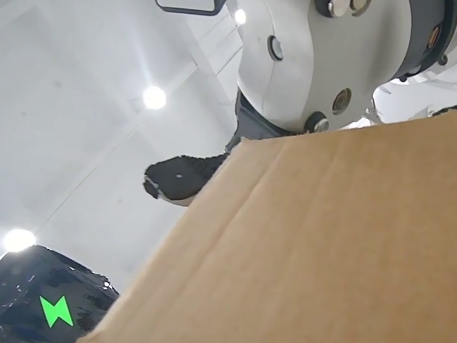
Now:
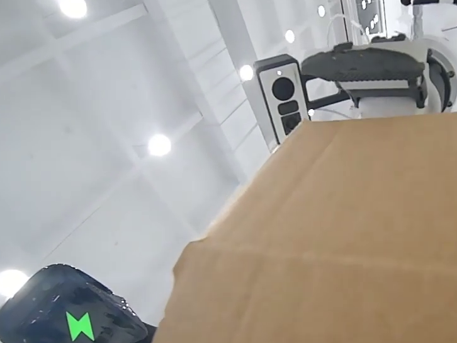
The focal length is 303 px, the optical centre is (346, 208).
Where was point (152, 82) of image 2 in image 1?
[141, 29]
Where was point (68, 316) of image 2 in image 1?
[42, 300]
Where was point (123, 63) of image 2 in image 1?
[110, 10]
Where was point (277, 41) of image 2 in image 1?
out of view
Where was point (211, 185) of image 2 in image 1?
[211, 140]
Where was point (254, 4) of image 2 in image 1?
out of view
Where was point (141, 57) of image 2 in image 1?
[129, 2]
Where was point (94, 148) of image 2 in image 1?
[87, 103]
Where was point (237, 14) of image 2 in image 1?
out of view
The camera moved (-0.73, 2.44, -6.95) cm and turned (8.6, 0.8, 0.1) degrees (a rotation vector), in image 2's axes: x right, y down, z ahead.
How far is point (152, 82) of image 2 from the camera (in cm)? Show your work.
Same point in image 1: (141, 29)
Lens distortion: too large to triangulate
Depth by eye ≈ 392.1 cm
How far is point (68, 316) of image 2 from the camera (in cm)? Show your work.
Same point in image 1: (42, 300)
Lens distortion: too large to triangulate
Depth by eye ≈ 44.5 cm
